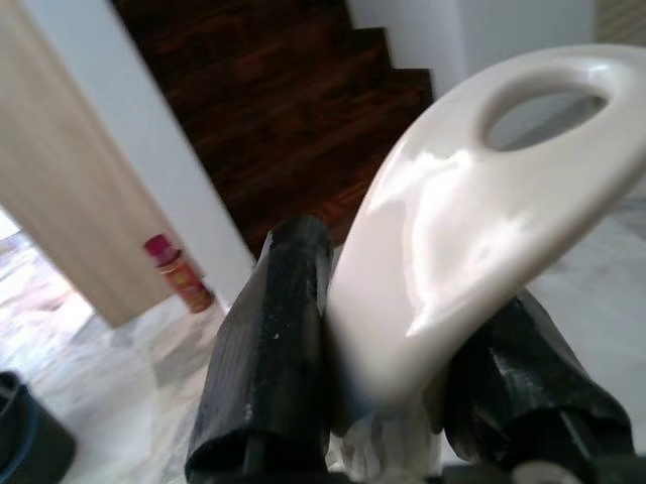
- The point at 98,94: less than 68 centimeters from camera? Return a boolean.
- False
- What is the range offset of the point at 90,82 behind the point at 582,433?
- The distance from the camera to the point at 90,82 exceeds that to the point at 582,433 by 82.2 centimeters.
- Measure the straight-line distance from the point at 568,448 to the point at 98,94.
- A straight line from the point at 568,448 to the point at 98,94 would be 104.3 centimeters long.
- Distance of the point at 540,460 from camera < 3.5 centimeters? Return a boolean.
- False
